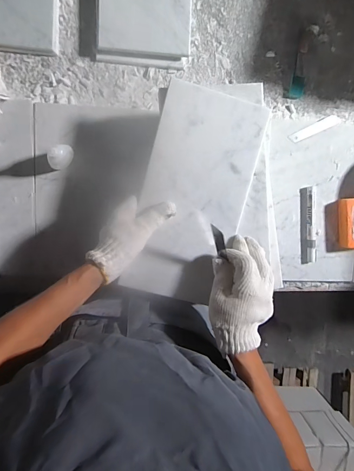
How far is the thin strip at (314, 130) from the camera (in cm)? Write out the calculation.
Opposite edges: (290, 140), (339, 118)
True size ≈ 10.1 cm
Size in pixels = √((339 − 290)² + (140 − 118)²) = 54 px
Focal length ≈ 300 px
Distance = focal length × true size / size in pixels = 300 × 10.1 / 54 = 56.1 cm
